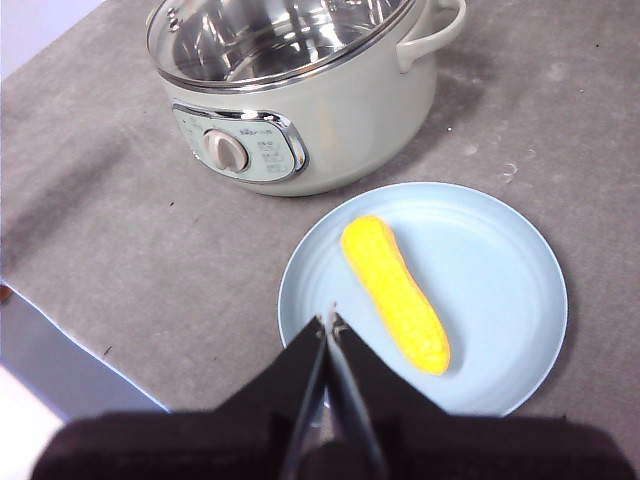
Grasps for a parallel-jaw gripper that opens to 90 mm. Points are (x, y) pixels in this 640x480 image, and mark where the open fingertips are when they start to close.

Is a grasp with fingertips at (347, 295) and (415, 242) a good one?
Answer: Yes

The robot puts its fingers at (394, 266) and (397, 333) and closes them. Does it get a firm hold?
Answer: No

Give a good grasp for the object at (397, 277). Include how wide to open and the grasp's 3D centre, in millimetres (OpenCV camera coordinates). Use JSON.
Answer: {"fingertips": [[362, 315], [428, 280]], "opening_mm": 56, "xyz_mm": [51, 45, 340]}

